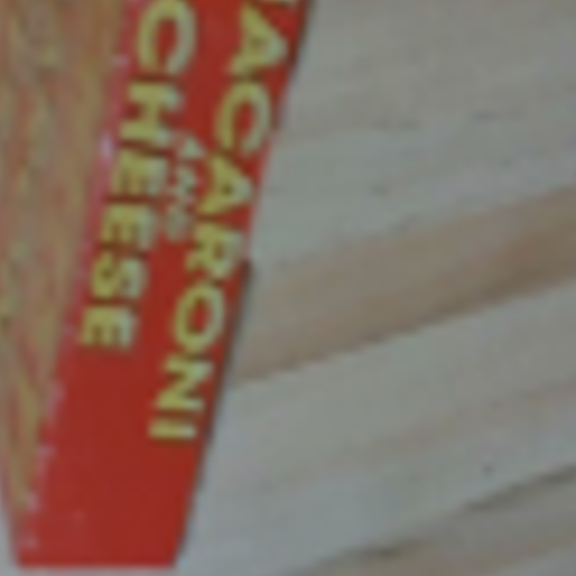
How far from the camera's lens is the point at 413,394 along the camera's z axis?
473 millimetres

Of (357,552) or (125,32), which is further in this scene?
(357,552)

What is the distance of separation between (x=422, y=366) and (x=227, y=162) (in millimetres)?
273

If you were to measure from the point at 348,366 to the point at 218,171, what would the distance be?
0.250 meters

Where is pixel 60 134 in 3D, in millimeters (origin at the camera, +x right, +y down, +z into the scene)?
(-44, -22, 218)

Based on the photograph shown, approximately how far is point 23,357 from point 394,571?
1.018ft

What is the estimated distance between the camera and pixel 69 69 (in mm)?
216

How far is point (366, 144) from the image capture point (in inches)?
16.40

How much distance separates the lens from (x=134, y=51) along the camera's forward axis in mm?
196

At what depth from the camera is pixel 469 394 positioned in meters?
0.487

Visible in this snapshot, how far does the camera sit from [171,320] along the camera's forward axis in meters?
0.215

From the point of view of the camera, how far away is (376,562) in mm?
501

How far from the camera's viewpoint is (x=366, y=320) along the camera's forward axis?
44.9 centimetres

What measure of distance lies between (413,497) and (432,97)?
0.140m

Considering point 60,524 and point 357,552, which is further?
point 357,552

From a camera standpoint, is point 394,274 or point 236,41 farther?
point 394,274

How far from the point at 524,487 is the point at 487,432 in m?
0.039

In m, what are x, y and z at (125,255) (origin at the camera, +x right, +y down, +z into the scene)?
(-0.030, -0.004, 0.207)

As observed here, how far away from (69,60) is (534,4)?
252 millimetres

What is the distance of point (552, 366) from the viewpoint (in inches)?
19.87

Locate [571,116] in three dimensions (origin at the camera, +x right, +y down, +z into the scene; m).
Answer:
(0.109, -0.050, 0.455)
